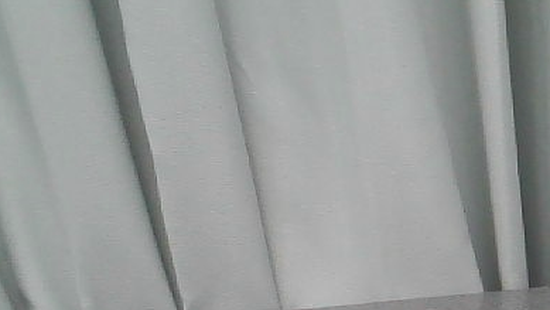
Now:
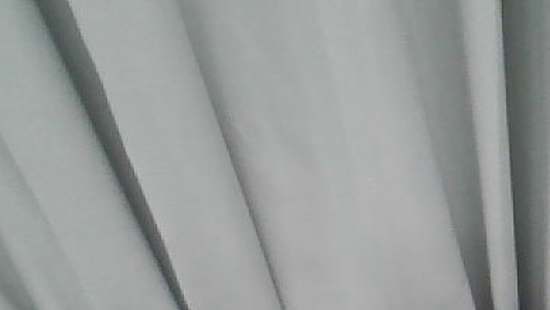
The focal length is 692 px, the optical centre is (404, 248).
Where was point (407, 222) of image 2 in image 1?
[407, 166]
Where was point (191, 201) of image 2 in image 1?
[187, 120]
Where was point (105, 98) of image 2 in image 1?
[116, 17]
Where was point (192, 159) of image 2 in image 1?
[193, 72]
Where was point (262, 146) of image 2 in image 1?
[263, 80]
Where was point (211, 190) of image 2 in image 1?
[208, 109]
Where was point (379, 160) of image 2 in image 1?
[379, 92]
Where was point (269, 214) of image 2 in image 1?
[265, 156]
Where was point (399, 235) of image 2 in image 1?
[398, 181]
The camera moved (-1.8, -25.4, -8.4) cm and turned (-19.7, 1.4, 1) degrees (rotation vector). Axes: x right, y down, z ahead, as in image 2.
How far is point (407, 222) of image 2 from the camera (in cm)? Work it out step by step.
Match in image 1: (407, 166)
Lens distortion: small
With the camera's turn undone = (407, 166) rotated by (19.7, -1.4, -1) degrees = (385, -96)
Shift in y = -96 - 222 = -318 px
Pixels from centre = -96 - 248 = -344 px
Depth = (focal length × move down - pixels from centre × move ahead) / shift = (692 × (-25.4) - (-344) × (-8.4)) / (-318) = (-17576.8 - 2889.6) / (-318) = -20466.4 / (-318) = 64.4 cm
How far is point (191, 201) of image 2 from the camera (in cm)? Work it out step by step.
Match in image 1: (187, 120)
Lens distortion: small
With the camera's turn undone = (187, 120) rotated by (19.7, -1.4, -1) degrees = (132, -152)
Shift in y = -152 - 201 = -353 px
Pixels from centre = -152 - 248 = -400 px
Depth = (focal length × move down - pixels from centre × move ahead) / shift = (692 × (-25.4) - (-400) × (-8.4)) / (-353) = (-17576.8 - 3360) / (-353) = -20936.8 / (-353) = 59.3 cm
